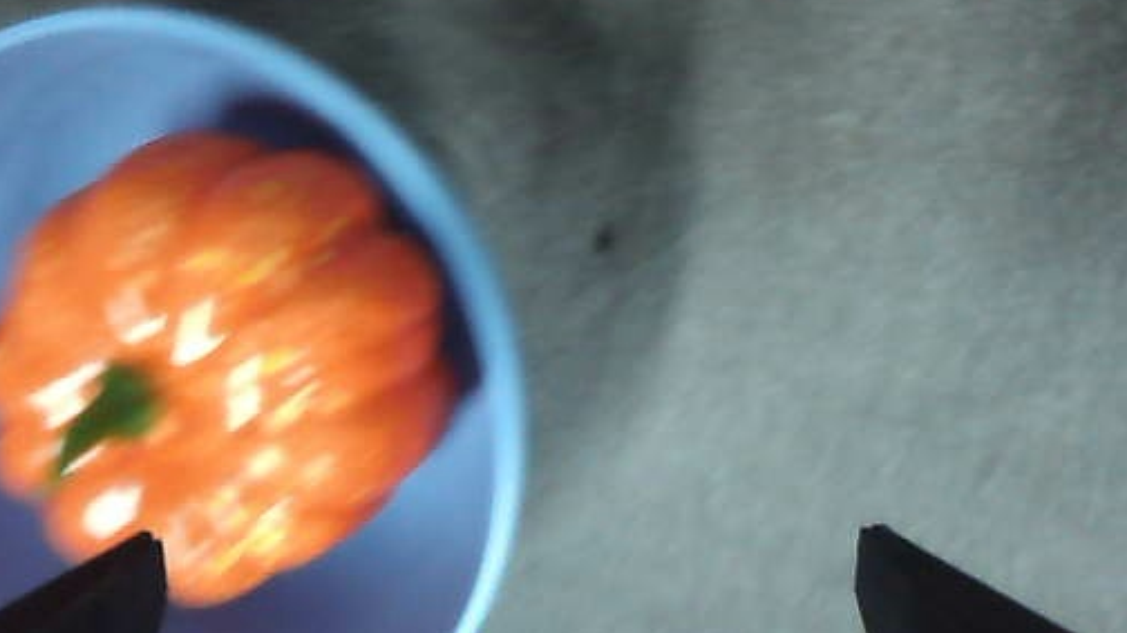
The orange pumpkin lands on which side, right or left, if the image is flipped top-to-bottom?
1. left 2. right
1
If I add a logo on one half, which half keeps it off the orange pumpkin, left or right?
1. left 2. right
2
